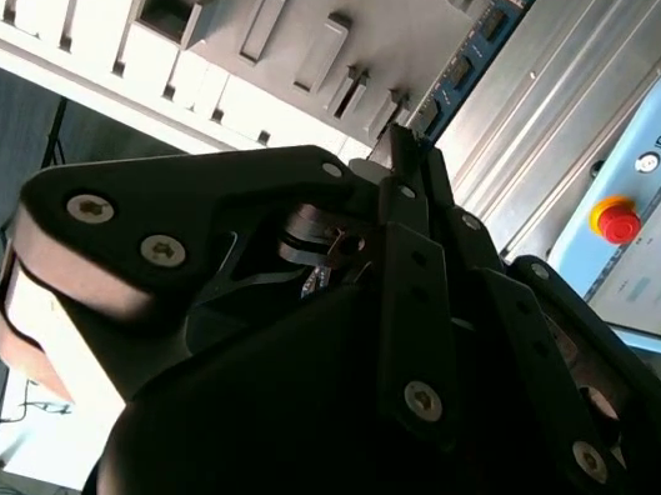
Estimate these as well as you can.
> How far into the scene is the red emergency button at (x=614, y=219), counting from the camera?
about 36.7 cm
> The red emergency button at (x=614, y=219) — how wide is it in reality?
about 3.2 cm
